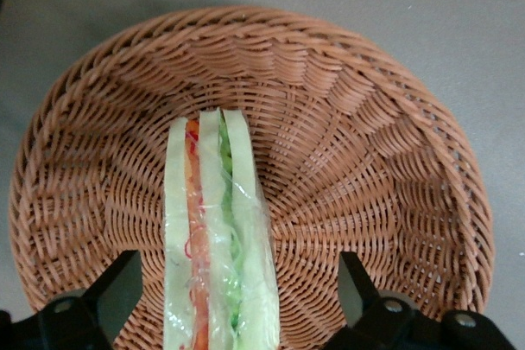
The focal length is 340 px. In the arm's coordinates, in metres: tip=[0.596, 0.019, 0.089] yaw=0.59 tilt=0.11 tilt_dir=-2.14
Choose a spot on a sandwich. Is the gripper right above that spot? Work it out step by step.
Sandwich: at (218, 231)
Going straight down, the gripper lands at: (242, 256)
Gap right in the picture ≈ -0.012 m
Gap up in the picture ≈ 0.012 m
Picture right, in the arm's axes = (cos(yaw), sin(yaw)) = (cos(0.59), sin(0.59)) = (0.831, 0.556)
Picture up, in the arm's axes = (-sin(yaw), cos(yaw)) = (-0.556, 0.831)
Move = gap right × picture right + gap up × picture up = -0.012 × (0.831, 0.556) + 0.012 × (-0.556, 0.831) = (-0.017, 0.003) m
New position = tip + move = (0.596, 0.019) + (-0.017, 0.003) = (0.579, 0.022) m
Distance to move = √((-0.017)² + 0.003²) = 0.017 m
Lined up (within 0.02 m)? 0.017 < 0.02, so yes
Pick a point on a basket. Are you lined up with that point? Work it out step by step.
Basket: at (369, 153)
Going straight down, the gripper lands at: (242, 256)
Gap right in the picture ≈ 0.073 m
Gap up in the picture ≈ 0.037 m
Picture right, in the arm's axes = (cos(yaw), sin(yaw)) = (cos(0.59), sin(0.59)) = (0.831, 0.556)
Picture up, in the arm's axes = (-sin(yaw), cos(yaw)) = (-0.556, 0.831)
Move = gap right × picture right + gap up × picture up = 0.073 × (0.831, 0.556) + 0.037 × (-0.556, 0.831) = (0.040, 0.071) m
New position = tip + move = (0.596, 0.019) + (0.040, 0.071) = (0.636, 0.090) m
Distance to move = √(0.040² + 0.071²) = 0.081 m
Lined up (within 0.02 m)? 0.081 ≥ 0.02, so no
